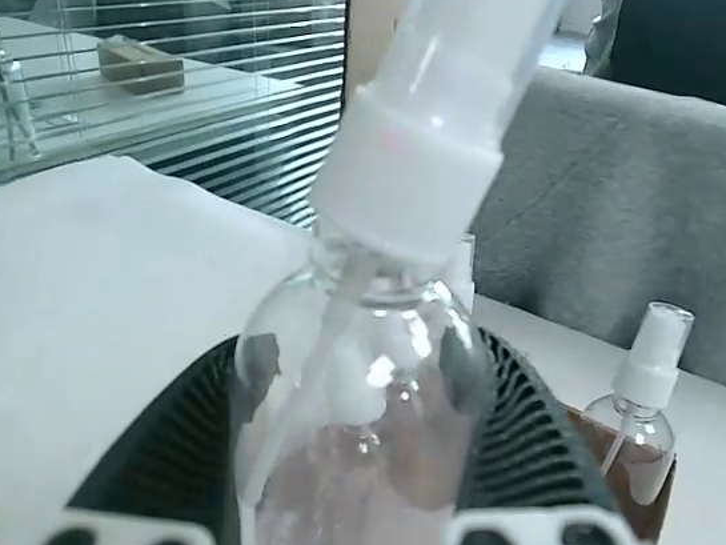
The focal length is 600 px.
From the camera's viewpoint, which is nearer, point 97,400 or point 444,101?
point 444,101

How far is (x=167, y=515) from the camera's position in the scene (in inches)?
3.27

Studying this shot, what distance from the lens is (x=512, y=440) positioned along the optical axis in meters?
0.096

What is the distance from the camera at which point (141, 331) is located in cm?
47.5

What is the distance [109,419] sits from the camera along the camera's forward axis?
38.9cm

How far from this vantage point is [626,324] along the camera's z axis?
48.3 cm

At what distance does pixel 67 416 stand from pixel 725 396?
46.5 centimetres

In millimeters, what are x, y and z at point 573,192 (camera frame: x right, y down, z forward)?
(166, -63, 474)

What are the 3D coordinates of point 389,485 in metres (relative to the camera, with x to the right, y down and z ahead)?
(0.004, 0.036, 0.101)

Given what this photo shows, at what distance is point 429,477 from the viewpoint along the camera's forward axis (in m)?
0.101

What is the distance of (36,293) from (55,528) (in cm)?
49.6

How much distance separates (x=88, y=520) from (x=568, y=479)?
0.065 meters

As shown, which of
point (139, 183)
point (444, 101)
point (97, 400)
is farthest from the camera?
point (139, 183)

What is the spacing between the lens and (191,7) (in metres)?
0.955

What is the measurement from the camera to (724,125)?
1.309 ft

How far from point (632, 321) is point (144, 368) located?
1.232ft

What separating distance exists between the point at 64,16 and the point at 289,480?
2.910 ft

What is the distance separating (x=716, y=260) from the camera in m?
0.425

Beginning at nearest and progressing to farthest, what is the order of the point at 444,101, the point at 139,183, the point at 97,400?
the point at 444,101, the point at 97,400, the point at 139,183

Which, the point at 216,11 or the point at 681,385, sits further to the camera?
the point at 216,11

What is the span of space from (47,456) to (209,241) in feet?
0.961

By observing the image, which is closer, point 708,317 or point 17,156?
point 708,317

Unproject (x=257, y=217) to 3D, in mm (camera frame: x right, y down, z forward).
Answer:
(-118, -61, 672)
